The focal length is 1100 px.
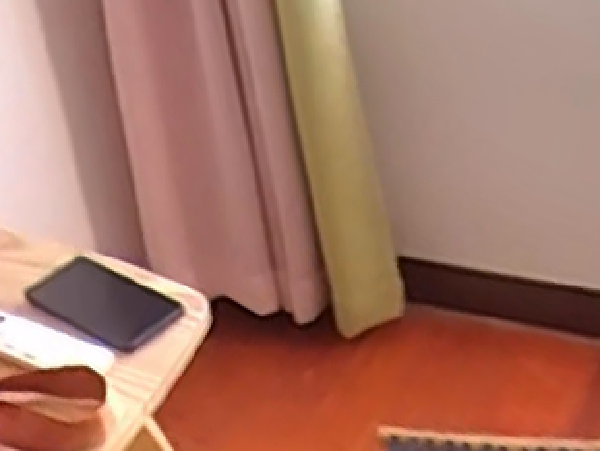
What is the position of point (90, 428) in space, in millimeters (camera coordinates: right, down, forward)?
(-184, 178, 985)

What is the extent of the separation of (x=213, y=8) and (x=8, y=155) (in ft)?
1.448

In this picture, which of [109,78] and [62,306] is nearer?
[62,306]

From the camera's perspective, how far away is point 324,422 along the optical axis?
6.728 ft

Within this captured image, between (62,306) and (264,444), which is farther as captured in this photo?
(264,444)

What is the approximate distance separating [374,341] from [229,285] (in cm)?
30.9

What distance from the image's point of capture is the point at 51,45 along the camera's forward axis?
1.800 m

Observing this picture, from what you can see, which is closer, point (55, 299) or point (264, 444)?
point (55, 299)

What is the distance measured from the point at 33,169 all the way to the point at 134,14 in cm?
33.1

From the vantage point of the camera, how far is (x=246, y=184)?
194.0 centimetres

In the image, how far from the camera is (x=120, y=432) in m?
1.027

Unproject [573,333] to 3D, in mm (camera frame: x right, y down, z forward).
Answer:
(528, 209, 2110)

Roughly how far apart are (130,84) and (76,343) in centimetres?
80.8

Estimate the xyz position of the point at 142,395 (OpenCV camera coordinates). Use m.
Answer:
(-0.145, 0.156, 1.028)

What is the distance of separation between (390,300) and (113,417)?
112.9cm

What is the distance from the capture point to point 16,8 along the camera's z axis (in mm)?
1758

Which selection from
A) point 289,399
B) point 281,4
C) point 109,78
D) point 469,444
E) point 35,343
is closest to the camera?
point 35,343

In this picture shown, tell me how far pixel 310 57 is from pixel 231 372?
0.704m

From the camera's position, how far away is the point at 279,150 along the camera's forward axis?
186.4 cm

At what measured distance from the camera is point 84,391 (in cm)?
100.0

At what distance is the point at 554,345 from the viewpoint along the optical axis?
2.106 metres

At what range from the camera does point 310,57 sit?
67.15 inches

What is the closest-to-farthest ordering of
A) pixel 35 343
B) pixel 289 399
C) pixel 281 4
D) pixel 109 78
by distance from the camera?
pixel 35 343, pixel 281 4, pixel 109 78, pixel 289 399
